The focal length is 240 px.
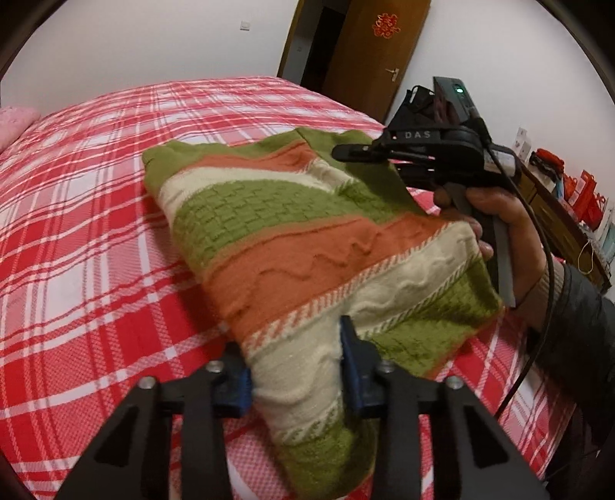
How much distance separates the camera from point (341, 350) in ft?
0.312

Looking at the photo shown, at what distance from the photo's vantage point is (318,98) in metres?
0.700

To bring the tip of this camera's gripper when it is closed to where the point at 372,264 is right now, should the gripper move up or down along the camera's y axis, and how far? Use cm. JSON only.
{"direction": "up", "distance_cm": 3.3}

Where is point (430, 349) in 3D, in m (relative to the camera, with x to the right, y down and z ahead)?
(0.082, 0.055, 0.124)

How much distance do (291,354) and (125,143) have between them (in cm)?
39.6

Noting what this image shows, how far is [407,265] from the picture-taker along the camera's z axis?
12.9cm

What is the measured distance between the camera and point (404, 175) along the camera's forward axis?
22.9 centimetres

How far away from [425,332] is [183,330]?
0.504ft

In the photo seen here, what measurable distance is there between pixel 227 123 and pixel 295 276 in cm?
36.3

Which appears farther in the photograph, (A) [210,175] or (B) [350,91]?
(B) [350,91]

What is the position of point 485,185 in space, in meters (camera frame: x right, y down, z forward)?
(0.154, -0.063, 0.143)

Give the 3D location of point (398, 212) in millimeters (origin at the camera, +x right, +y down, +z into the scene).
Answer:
(84, -42, 187)

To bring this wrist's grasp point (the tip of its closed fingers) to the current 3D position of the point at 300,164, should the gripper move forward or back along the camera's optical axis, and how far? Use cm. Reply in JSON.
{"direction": "forward", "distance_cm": 7.5}

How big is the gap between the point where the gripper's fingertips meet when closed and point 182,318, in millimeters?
76

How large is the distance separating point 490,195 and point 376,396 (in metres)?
0.179

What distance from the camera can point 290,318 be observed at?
90 millimetres

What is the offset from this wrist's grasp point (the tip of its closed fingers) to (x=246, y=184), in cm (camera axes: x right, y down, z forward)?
(-3.5, -8.4, 1.2)

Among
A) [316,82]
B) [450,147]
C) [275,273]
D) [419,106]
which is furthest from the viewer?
[316,82]

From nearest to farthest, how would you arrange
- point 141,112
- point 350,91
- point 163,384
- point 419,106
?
point 163,384
point 141,112
point 419,106
point 350,91

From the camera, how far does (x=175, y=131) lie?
29.7 cm

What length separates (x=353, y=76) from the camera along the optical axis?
1.914m

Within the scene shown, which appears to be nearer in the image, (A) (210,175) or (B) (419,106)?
(A) (210,175)

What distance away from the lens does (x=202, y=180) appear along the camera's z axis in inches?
5.53

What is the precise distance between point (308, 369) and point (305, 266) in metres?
0.045

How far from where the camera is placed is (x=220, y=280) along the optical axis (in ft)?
0.333

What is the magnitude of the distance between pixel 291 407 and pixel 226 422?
56 millimetres
